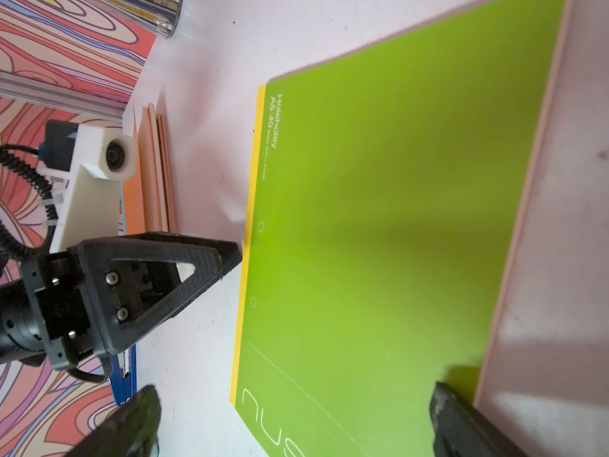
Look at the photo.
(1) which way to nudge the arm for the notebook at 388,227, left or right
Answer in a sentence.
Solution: To reach the notebook at 388,227, the hand has to go right.
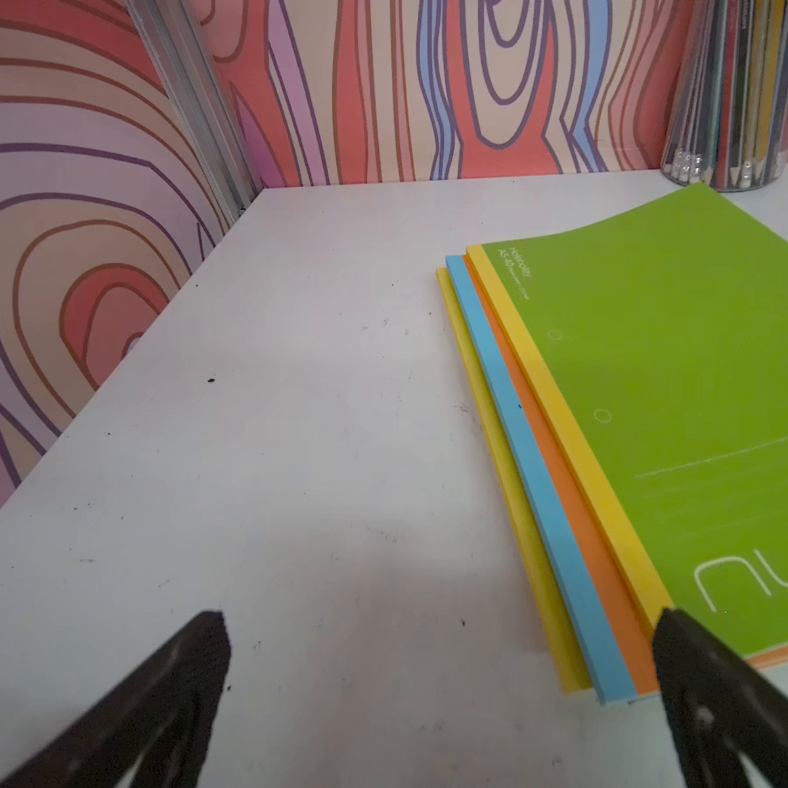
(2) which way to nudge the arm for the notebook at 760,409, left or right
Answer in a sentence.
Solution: To reach the notebook at 760,409, the hand has to go right.
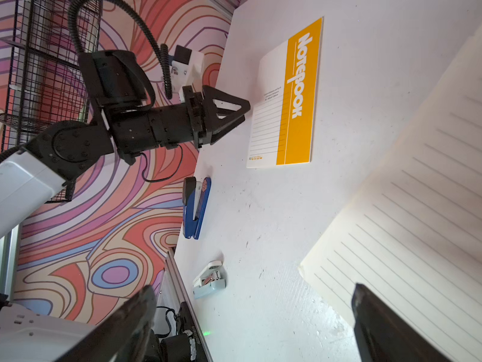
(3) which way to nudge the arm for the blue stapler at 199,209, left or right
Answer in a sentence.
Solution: To reach the blue stapler at 199,209, the hand has to go left.
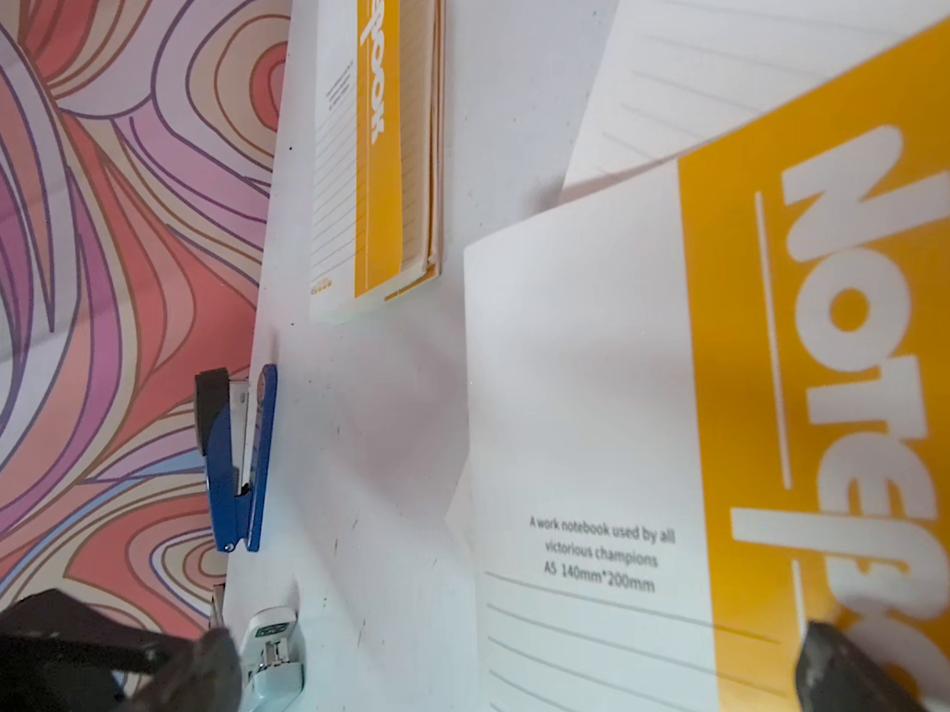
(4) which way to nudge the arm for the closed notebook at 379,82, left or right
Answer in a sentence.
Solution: To reach the closed notebook at 379,82, the hand has to go left.
